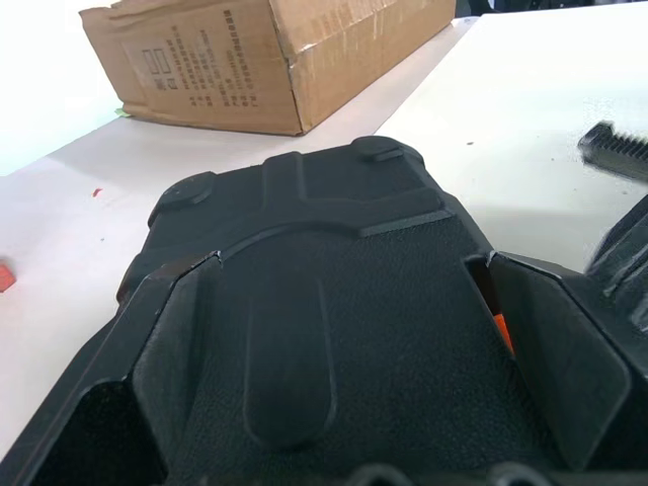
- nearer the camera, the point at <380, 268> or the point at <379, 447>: the point at <379, 447>
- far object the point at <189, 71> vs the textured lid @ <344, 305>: the point at <189, 71>
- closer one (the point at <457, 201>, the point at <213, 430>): the point at <213, 430>
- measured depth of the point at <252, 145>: 36.9 centimetres
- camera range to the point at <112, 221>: 30.6 centimetres
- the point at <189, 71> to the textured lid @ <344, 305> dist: 35.8 centimetres
